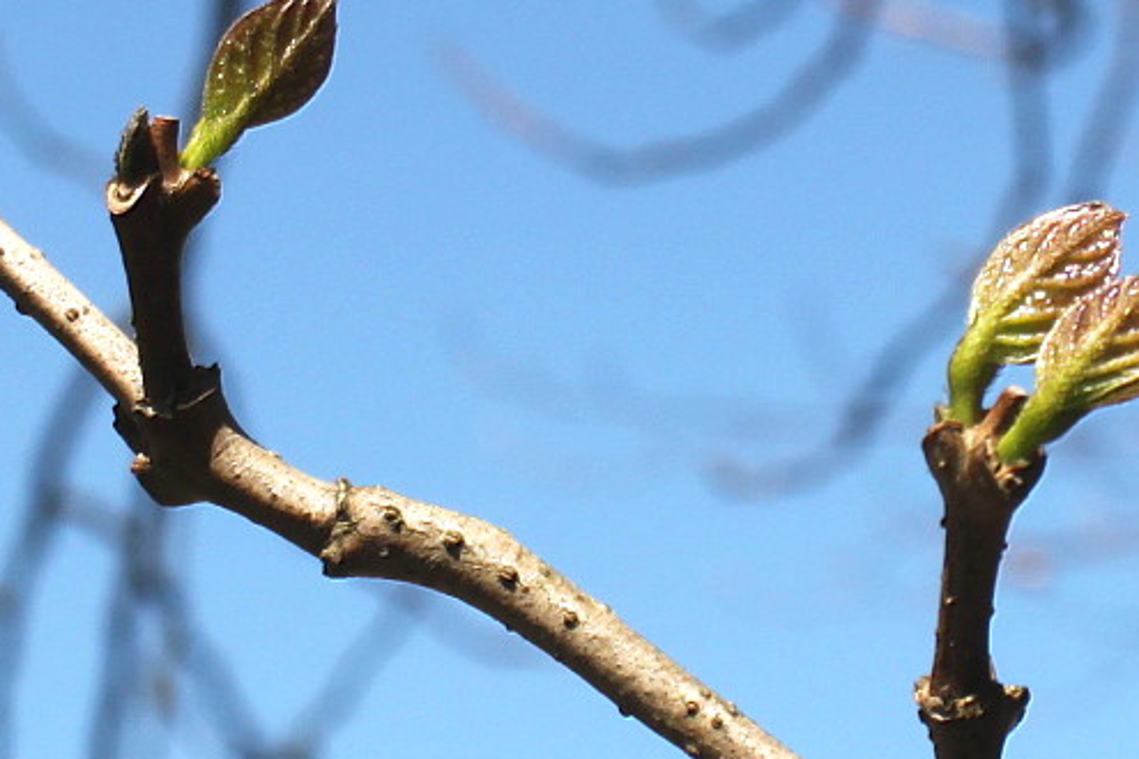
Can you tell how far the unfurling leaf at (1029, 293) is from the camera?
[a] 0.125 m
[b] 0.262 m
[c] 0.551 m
b
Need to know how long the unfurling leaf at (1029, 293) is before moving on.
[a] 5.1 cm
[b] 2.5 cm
b
